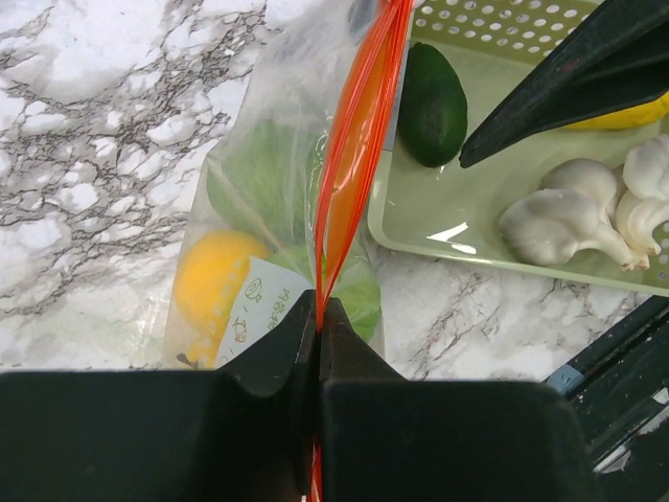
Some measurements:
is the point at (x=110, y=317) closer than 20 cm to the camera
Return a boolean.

False

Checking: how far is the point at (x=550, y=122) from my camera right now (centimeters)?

14.0 cm.

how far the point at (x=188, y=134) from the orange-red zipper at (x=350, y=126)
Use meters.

0.268 m.

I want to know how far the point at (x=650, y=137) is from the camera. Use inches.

15.1 in.

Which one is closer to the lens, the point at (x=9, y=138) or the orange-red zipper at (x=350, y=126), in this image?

The orange-red zipper at (x=350, y=126).

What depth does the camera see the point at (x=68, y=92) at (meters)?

0.335 m.

